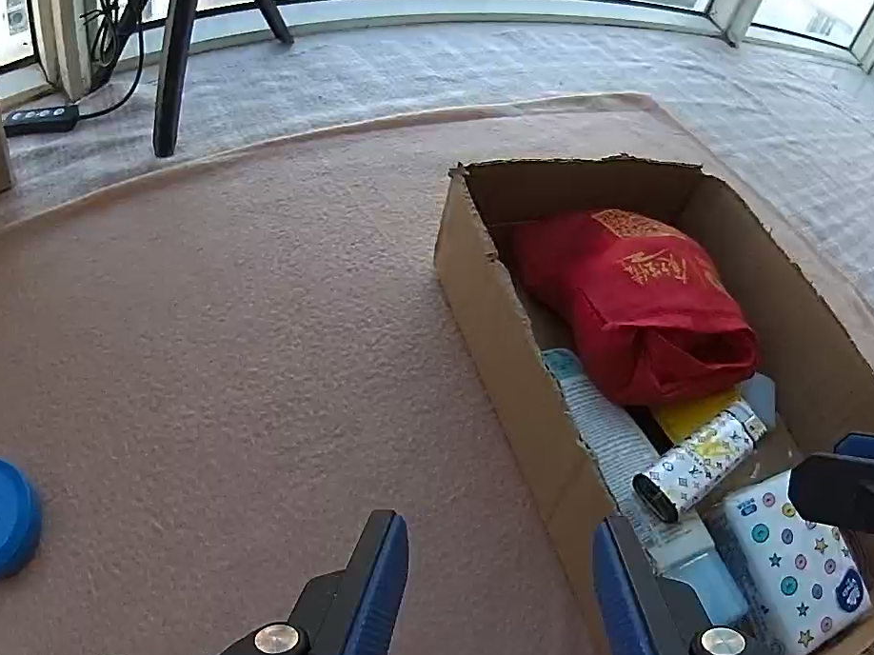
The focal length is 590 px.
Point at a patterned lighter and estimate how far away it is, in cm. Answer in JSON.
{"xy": [698, 467], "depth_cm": 21.6}
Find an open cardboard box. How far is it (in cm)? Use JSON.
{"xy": [474, 296], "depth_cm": 25.5}
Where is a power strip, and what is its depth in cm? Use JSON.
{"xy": [41, 120], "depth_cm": 30.3}
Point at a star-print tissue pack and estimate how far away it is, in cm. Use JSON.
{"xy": [798, 572], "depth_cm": 20.8}
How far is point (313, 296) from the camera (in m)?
0.278
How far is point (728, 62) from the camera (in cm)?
72.1
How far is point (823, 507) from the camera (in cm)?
13.7
